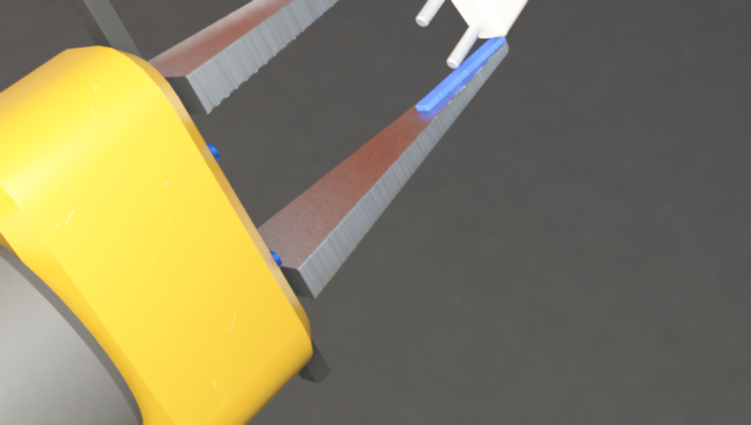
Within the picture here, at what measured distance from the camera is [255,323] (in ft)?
0.830

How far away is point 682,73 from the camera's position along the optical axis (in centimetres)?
177.6

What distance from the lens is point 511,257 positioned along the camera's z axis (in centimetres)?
155.9

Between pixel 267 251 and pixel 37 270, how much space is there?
0.199 feet

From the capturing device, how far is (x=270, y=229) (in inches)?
11.73

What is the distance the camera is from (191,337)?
0.241m

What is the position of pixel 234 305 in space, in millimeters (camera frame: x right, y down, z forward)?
(-35, 23, 248)

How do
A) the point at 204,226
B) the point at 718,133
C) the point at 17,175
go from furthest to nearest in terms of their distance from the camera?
the point at 718,133
the point at 204,226
the point at 17,175

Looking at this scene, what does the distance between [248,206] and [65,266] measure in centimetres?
143.9

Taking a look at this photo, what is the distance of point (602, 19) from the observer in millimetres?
1873

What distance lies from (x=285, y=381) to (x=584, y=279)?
4.289 ft

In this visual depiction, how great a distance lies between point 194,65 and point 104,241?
0.170 ft

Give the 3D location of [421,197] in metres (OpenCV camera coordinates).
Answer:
(0.074, -0.024, 1.641)

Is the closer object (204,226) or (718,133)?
(204,226)

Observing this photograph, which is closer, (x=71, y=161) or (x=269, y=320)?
(x=71, y=161)

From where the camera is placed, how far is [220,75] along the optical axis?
25.1cm

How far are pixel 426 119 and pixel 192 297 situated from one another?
108 millimetres

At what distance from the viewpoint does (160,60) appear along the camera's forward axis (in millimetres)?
269

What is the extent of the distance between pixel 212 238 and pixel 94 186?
0.109 feet

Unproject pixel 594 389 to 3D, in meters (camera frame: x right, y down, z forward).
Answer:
(0.308, 0.248, 1.414)

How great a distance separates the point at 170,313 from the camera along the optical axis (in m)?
0.237

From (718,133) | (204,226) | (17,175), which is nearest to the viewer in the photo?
(17,175)

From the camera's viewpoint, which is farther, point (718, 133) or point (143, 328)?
point (718, 133)
